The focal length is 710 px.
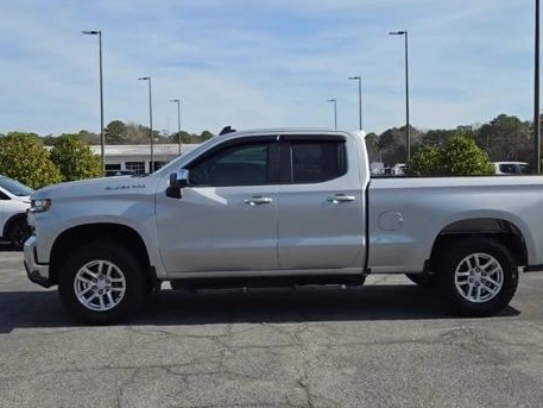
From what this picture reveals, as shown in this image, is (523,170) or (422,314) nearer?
(422,314)

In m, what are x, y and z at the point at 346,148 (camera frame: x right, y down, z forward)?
(0.80, -0.59, 7.51)

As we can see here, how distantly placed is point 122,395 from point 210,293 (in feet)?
13.4

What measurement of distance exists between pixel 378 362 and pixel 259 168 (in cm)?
254

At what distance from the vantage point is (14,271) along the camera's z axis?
11578 mm

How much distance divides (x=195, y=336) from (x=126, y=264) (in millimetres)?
1058

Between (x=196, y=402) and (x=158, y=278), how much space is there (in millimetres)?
2643

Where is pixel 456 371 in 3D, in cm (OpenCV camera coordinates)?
(144, 130, 545)

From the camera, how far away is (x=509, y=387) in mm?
5055

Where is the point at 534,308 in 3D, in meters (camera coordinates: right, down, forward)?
(2.94, 1.17, 7.83)

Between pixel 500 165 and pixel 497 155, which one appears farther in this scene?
pixel 497 155

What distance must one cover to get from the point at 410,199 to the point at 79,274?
345 centimetres

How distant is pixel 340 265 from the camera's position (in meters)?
7.32

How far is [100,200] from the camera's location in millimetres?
7191

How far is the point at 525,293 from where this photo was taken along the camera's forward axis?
879cm

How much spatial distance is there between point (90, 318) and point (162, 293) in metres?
2.06

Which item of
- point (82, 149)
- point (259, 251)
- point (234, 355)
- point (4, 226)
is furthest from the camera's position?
point (82, 149)

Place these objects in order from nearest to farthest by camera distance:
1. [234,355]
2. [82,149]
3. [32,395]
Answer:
[32,395] → [234,355] → [82,149]

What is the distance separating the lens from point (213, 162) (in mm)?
7404

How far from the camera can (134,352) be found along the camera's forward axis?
6.22 metres

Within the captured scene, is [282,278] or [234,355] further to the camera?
[282,278]

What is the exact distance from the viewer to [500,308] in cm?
738

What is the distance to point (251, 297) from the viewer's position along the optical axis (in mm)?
8688
